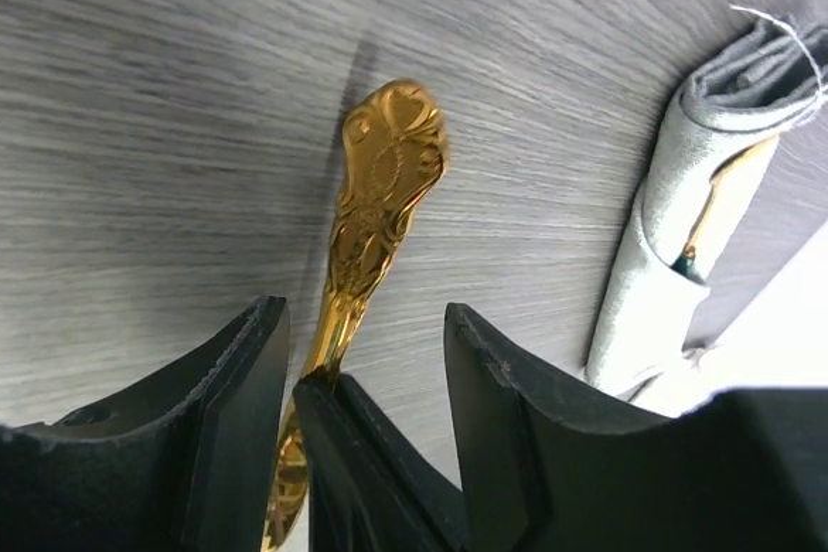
From the end effector fingertips to the shiny gold spoon seen at 395,139 it is 0.046 m.
